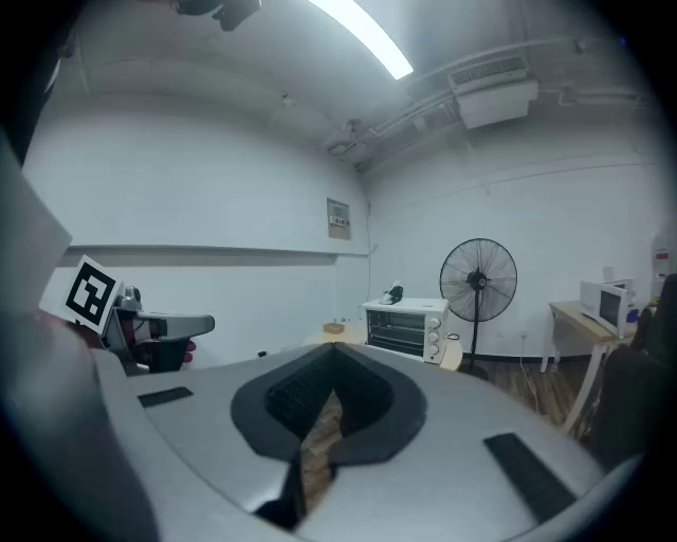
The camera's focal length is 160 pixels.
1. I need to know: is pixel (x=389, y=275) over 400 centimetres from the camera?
nope
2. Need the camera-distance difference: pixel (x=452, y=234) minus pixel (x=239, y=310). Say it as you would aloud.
thirty-three centimetres
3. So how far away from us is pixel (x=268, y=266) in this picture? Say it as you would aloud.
one hundred sixty-four centimetres
